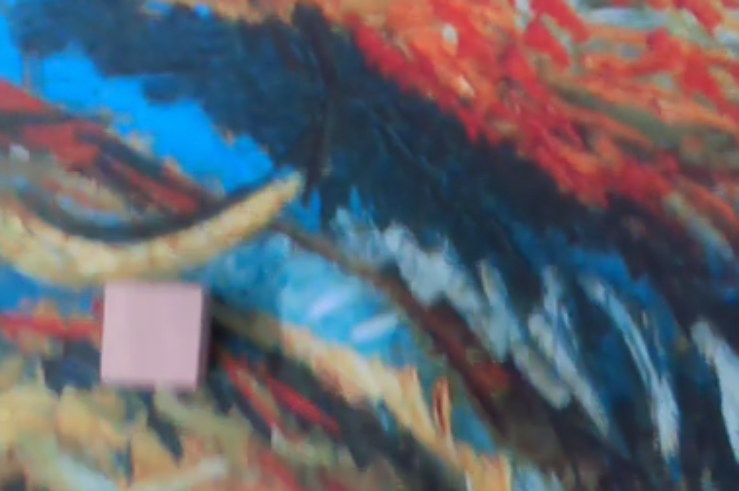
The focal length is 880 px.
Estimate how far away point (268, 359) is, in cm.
29.5
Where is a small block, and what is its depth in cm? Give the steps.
Pixel: (155, 318)
Edge pixels: (102, 337), (207, 337)
Size in the image = 207 - 102 = 105 px
Real size ≈ 3.2 cm
Distance from the camera = focal length × real size / size in the image = 880 × 3.2 / 105 = 26.8 cm
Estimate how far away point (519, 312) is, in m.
0.296
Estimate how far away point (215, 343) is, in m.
0.295
